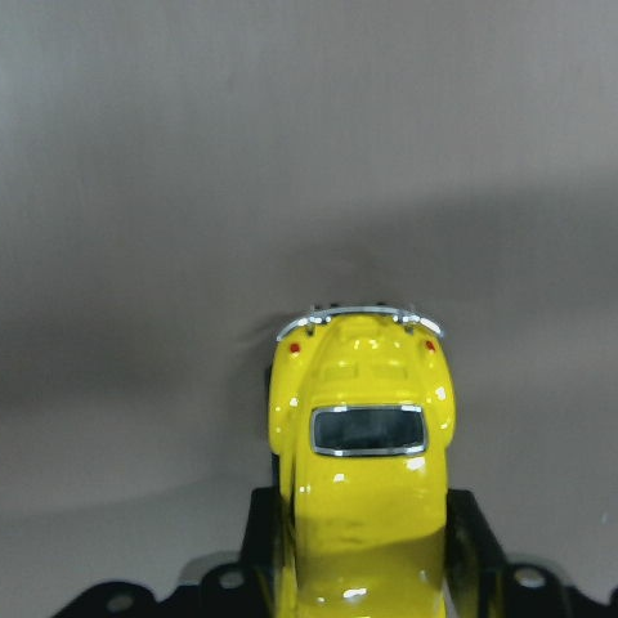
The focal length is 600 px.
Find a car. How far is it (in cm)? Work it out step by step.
Position in the image: (359, 402)
Edges: (277, 462), (446, 460)
Size in pixels = √((446 - 277)² + (462 - 460)²) = 169 px
Physical size ≈ 4.0 cm
Distance from the camera = focal length · physical size / size in pixels = 600 · 4.0 / 169 = 14.2 cm
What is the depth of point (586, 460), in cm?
17.6
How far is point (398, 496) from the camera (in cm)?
13.1
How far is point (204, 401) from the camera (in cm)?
16.4
